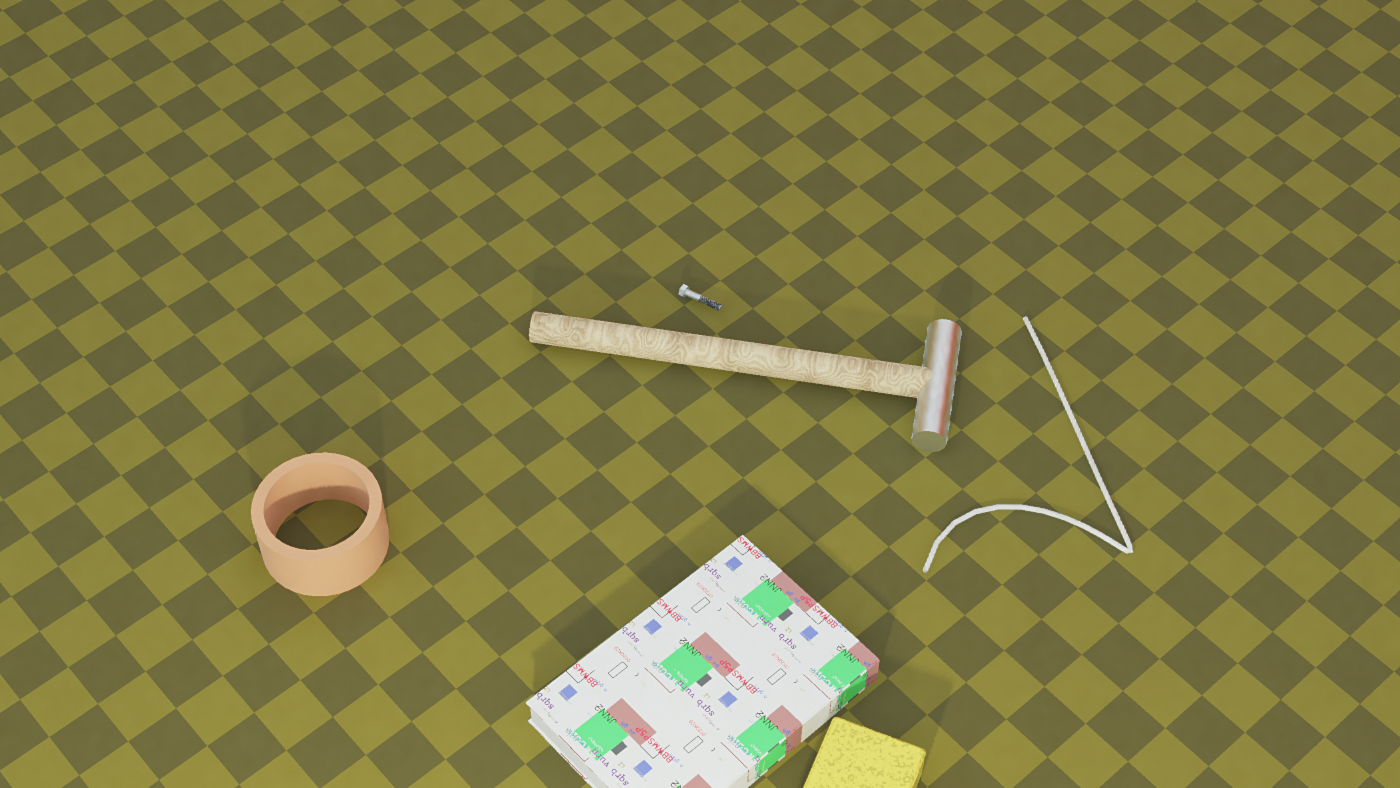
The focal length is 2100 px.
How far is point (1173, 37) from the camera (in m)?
1.879
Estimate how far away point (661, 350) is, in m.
1.636
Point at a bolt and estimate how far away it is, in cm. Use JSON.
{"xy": [698, 297], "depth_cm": 168.5}
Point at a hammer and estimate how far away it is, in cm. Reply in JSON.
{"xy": [782, 362], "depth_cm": 162.5}
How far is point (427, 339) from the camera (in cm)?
166.7
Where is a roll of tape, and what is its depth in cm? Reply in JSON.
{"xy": [308, 488], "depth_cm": 155.8}
